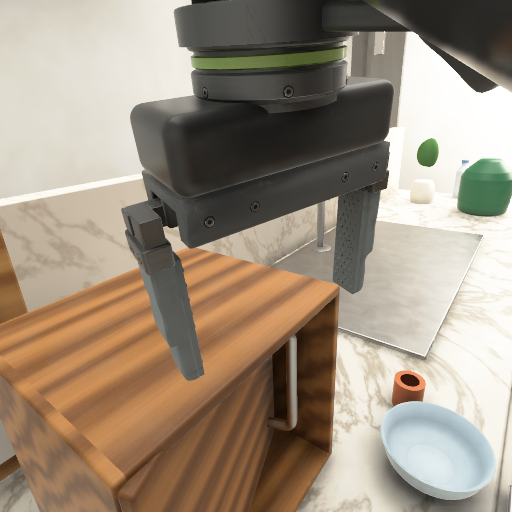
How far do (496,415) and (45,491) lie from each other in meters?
0.641

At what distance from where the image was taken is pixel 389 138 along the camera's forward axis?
1.864 metres

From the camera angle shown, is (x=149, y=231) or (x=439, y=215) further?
(x=439, y=215)

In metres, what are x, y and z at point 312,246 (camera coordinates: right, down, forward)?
(0.204, -0.034, 1.267)

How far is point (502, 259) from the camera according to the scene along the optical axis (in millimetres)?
1132

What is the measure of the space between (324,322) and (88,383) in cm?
26.8

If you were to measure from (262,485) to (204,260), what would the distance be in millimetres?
313

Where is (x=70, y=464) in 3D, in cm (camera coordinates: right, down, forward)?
(-12.9, 14.5, 24.4)

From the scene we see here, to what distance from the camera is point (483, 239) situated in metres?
1.305

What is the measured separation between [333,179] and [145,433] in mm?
199

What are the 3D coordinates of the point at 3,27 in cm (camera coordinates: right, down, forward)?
(-78.1, -70.7, 108.7)

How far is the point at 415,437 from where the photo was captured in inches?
20.73

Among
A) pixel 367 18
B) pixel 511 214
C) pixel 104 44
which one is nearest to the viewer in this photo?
pixel 367 18

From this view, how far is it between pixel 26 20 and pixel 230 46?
56.12 inches

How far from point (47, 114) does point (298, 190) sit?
139.2 cm

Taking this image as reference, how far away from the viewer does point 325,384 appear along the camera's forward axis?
1.533 ft

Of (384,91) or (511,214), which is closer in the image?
(384,91)

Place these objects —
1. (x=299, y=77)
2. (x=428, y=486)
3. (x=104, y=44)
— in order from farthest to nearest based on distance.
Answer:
(x=104, y=44) → (x=428, y=486) → (x=299, y=77)

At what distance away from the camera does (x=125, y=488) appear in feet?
0.665

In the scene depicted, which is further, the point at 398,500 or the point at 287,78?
the point at 398,500

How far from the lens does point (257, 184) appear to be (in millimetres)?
138

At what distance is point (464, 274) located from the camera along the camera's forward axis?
102.0 centimetres

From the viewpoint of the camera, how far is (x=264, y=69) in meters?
0.119
